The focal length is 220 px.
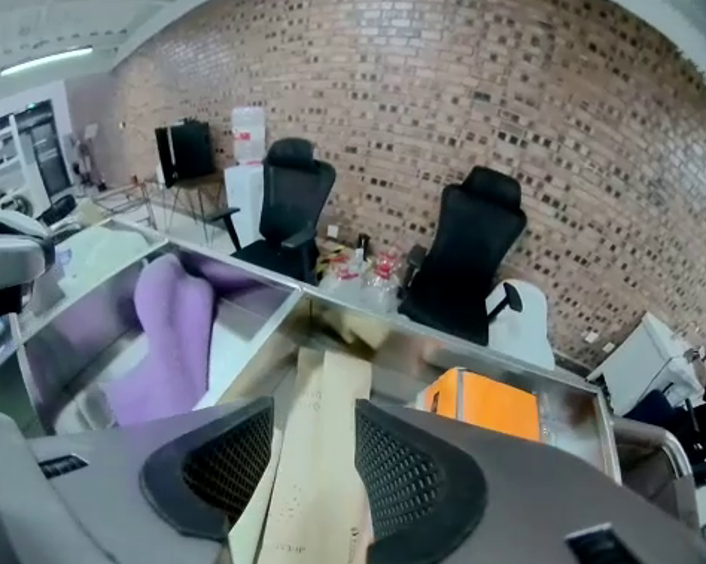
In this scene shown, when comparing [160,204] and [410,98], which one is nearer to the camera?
[410,98]

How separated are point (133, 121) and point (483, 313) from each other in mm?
7042

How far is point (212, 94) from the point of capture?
7.228ft

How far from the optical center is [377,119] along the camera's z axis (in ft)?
5.371

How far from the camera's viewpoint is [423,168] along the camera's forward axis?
171.1cm

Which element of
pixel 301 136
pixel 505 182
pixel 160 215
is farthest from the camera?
pixel 160 215

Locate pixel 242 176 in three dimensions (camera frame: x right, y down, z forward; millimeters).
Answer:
(-1122, -1141, 2077)

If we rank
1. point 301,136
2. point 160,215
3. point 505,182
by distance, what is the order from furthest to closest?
1. point 160,215
2. point 301,136
3. point 505,182

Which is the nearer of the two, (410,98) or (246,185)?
(410,98)

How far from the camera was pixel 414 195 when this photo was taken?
72.21 inches

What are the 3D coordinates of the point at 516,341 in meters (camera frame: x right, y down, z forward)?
(1.146, 0.389, 1.433)

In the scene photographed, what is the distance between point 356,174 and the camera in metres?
1.904

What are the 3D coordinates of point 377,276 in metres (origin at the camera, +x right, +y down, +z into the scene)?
(0.172, -0.041, 1.593)

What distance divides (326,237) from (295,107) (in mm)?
1315

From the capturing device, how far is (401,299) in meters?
1.649

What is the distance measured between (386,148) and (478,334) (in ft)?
4.989

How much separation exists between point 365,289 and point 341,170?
3.651ft

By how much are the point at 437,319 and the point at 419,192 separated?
3.393 ft

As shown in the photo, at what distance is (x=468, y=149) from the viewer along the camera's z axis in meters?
1.538

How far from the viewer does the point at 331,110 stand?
67.83 inches

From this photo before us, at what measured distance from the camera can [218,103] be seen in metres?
2.229

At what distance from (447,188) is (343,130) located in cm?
99.6

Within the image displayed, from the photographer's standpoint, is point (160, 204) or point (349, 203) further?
point (160, 204)
